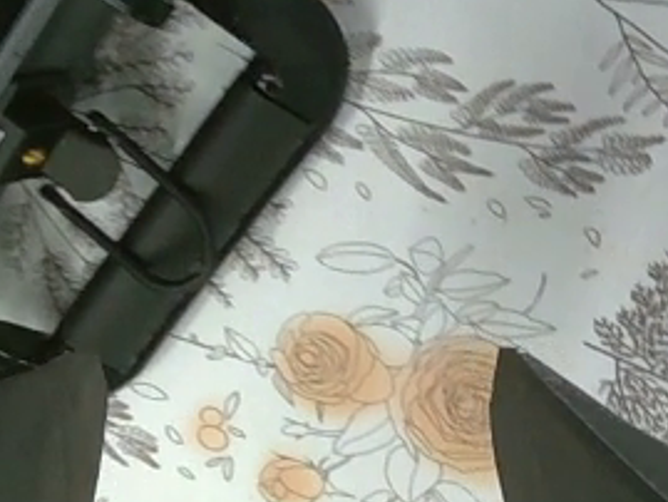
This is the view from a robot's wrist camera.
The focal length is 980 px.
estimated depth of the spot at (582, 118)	24 cm.
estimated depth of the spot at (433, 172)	25 cm.
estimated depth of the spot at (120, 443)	29 cm.
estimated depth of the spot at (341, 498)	28 cm.
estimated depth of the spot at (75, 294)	28 cm.
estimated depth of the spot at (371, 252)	26 cm.
